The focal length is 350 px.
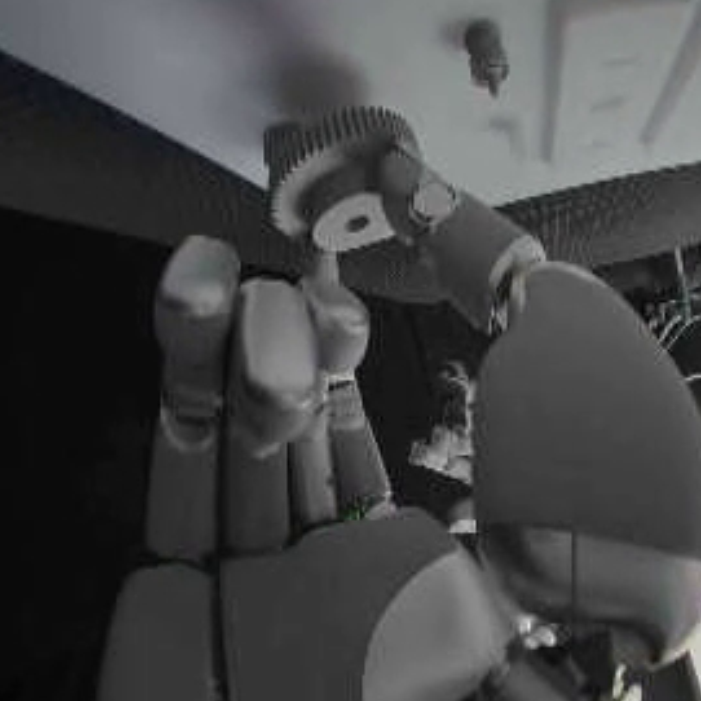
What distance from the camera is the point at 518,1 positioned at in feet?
0.27

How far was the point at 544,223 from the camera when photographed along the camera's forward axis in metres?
0.30

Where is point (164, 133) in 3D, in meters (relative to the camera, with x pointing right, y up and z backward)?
(-0.086, 0.075, -0.133)

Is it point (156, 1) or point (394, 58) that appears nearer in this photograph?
point (156, 1)

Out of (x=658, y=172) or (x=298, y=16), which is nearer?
(x=298, y=16)

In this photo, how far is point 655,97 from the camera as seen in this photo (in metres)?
0.11

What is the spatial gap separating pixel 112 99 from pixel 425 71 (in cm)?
12.5

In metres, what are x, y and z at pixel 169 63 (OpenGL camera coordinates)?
(-0.067, 0.079, -0.099)

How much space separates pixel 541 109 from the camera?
0.14 m

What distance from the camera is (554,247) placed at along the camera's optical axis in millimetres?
381

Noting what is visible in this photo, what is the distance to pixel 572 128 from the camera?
0.14 meters

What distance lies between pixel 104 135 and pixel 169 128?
34 millimetres

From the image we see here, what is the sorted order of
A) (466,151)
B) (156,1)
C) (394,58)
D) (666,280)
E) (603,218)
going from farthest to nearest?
(666,280) > (603,218) > (466,151) > (394,58) > (156,1)

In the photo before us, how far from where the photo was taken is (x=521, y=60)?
10.6cm

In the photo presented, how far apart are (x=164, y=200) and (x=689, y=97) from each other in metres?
0.30

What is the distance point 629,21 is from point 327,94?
11.9 cm

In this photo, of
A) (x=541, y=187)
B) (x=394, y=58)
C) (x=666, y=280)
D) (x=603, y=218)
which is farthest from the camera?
(x=666, y=280)

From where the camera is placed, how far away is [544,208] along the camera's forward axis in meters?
0.27

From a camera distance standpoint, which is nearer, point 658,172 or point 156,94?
point 156,94

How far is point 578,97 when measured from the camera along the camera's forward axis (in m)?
0.12

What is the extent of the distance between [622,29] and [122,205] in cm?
26.2

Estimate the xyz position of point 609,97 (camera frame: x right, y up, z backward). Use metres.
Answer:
(0.115, 0.091, -0.112)

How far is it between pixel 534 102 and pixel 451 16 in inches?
2.57
